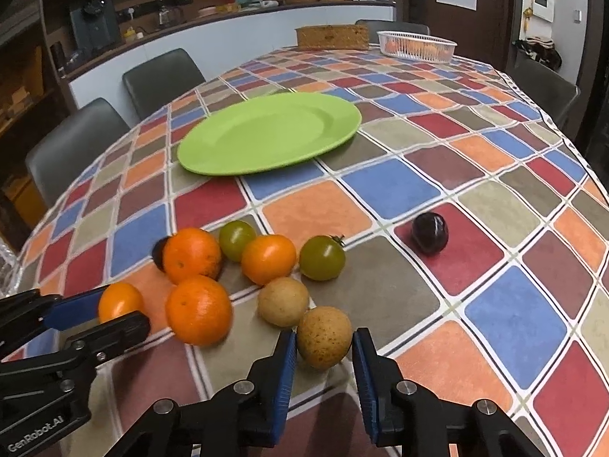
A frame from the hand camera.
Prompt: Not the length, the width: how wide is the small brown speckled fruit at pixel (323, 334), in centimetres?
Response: around 2.5 centimetres

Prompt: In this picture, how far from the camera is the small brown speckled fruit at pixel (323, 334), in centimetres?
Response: around 11.3 centimetres

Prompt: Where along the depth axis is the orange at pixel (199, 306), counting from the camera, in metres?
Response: around 0.128 metres

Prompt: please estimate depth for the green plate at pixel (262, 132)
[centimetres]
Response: around 29.8 centimetres

